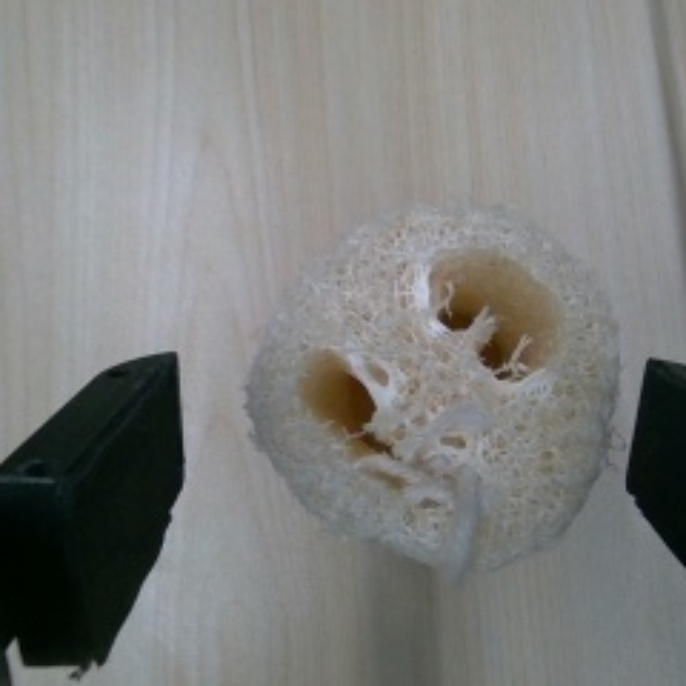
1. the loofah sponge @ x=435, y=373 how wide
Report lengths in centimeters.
6
